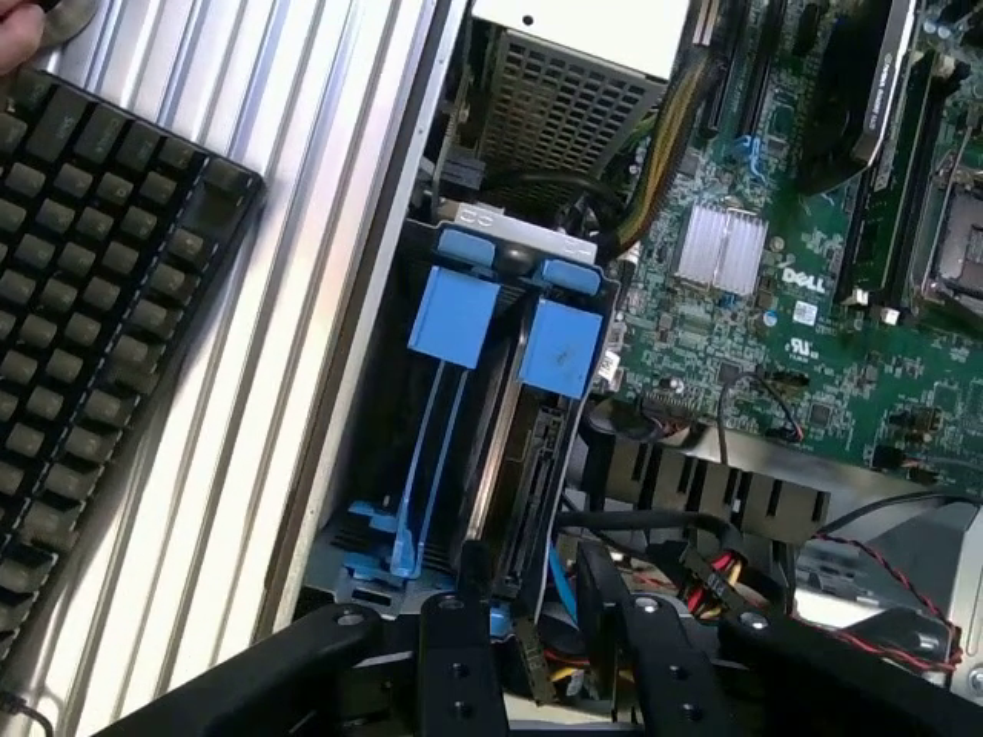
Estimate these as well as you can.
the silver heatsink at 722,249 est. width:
0.042 m
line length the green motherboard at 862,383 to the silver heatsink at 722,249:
0.114 m
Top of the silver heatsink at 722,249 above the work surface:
0.025 m
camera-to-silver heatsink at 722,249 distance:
0.327 m
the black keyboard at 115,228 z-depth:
0.294 m
